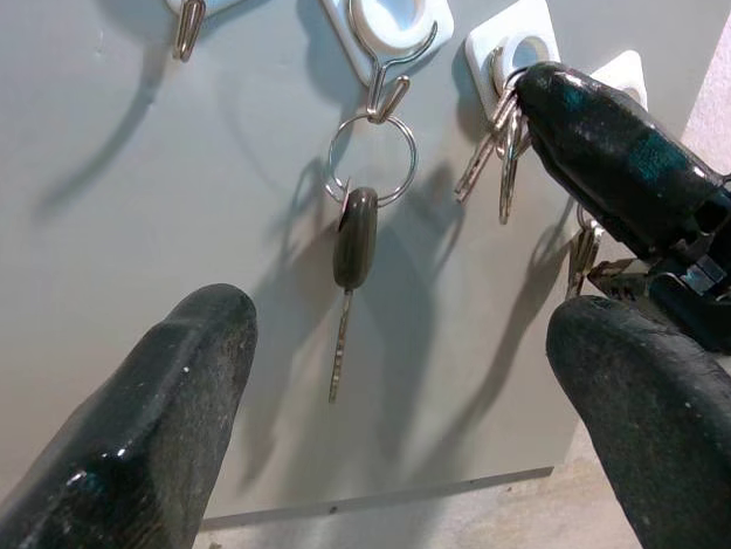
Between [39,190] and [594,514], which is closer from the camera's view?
[39,190]

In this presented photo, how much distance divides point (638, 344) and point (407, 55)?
0.125 m

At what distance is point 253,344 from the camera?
3.94 inches

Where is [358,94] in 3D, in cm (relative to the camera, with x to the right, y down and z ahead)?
(-0.3, -6.2, 16.2)

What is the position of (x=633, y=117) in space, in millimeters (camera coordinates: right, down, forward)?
(85, -50, 148)

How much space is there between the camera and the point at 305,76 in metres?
0.153

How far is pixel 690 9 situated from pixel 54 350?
0.301 metres

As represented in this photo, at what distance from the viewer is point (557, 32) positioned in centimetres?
19.0

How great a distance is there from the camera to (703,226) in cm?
14.5

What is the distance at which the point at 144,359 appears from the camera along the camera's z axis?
67 millimetres

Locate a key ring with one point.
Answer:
(504, 122)

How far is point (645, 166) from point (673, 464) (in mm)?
112

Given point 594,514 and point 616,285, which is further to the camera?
point 594,514

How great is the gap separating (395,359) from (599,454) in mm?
124

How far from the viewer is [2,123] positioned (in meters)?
0.123

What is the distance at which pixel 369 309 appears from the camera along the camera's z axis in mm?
191

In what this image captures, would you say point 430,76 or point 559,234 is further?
point 559,234

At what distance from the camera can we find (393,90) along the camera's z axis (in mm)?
157
